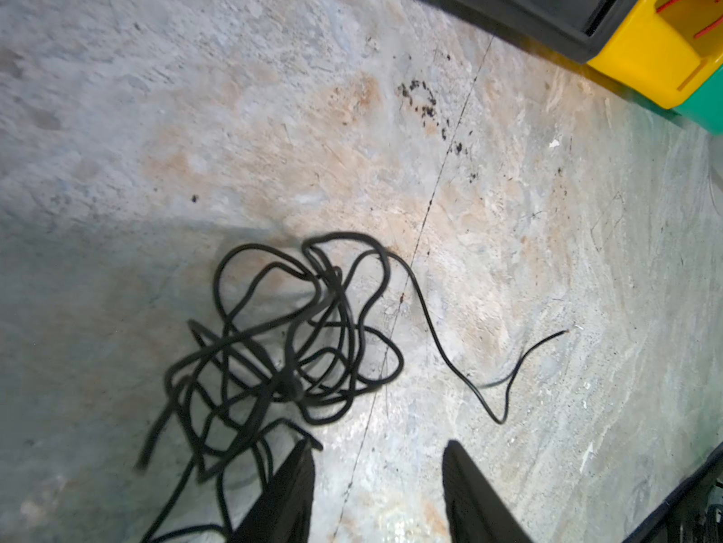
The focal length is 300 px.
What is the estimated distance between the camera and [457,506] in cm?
7.6

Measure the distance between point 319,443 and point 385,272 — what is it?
68mm

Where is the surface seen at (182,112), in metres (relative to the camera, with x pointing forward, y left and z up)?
(0.098, 0.055, 0.045)

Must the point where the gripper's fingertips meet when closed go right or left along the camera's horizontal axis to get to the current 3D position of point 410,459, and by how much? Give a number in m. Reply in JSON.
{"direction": "right", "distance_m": 0.018}

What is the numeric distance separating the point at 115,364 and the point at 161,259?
0.030m

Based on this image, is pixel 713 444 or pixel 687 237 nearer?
pixel 687 237

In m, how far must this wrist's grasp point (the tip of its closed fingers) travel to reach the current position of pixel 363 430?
0.034

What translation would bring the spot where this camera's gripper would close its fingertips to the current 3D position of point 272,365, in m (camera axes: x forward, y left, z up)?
(0.017, 0.035, 0.022)

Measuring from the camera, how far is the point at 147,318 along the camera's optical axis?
0.093 meters

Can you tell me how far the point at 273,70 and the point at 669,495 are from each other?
1.518 feet

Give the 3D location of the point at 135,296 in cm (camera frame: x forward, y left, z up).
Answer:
(9.2, 6.5, -0.7)

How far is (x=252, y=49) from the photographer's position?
4.24 inches

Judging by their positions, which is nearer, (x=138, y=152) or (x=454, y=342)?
(x=138, y=152)

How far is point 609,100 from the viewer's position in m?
0.224

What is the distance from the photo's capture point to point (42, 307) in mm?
83

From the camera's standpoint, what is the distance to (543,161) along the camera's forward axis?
18.5cm

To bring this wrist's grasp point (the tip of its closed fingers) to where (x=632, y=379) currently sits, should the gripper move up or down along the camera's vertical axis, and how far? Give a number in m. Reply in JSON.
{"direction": "down", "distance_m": 0.032}

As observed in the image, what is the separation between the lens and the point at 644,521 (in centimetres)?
25.4

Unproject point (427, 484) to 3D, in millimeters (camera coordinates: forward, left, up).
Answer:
(141, -32, -95)

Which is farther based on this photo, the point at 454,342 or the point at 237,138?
the point at 454,342

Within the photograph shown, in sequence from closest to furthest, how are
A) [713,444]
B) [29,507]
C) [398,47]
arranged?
[29,507] → [398,47] → [713,444]

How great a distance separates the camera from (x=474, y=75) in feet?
0.515

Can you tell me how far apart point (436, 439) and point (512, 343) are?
0.068 m

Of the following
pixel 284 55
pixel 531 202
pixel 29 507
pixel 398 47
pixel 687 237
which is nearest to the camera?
pixel 29 507

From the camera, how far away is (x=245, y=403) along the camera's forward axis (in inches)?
4.12

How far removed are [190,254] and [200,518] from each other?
0.079m

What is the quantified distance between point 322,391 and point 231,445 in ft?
0.111
